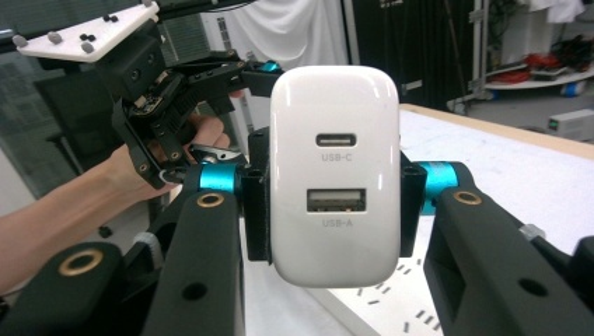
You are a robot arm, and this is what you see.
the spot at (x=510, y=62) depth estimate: 262.0 cm
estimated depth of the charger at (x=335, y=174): 7.7 cm
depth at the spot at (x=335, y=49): 185.4 cm
